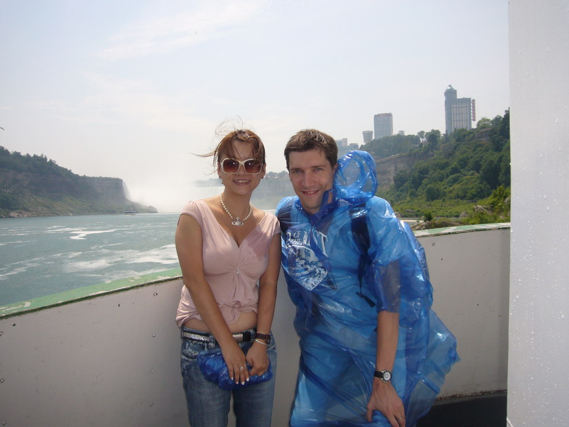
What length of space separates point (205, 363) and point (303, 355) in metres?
0.46

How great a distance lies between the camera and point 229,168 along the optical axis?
1.35 meters

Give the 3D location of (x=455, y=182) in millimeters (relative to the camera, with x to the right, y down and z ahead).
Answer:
(19207, -3514, 42041)

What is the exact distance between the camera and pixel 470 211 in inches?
1357

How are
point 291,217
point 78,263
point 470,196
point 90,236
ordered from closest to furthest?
point 291,217, point 78,263, point 90,236, point 470,196

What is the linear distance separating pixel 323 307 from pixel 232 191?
1.84 ft

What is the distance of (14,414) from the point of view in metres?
1.22

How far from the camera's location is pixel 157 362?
155 centimetres

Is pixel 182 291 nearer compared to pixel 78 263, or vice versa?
pixel 182 291

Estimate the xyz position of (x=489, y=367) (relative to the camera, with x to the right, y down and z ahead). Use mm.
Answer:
(1305, 980, 2377)

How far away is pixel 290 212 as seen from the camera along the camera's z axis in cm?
157

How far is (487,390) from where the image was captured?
238 centimetres

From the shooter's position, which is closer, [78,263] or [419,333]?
[419,333]

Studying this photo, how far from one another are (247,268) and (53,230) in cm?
3364

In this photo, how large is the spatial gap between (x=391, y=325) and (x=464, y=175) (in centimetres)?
4657

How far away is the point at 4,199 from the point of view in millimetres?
21455

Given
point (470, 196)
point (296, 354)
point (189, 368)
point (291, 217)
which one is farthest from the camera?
point (470, 196)

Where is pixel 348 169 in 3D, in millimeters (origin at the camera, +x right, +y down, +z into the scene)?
(248, -168, 1440)

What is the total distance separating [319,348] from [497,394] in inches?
63.1

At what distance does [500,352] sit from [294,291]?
65.9 inches

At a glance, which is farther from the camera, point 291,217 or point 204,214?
point 291,217

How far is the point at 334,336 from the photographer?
1.43m

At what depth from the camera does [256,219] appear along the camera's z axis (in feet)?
4.81
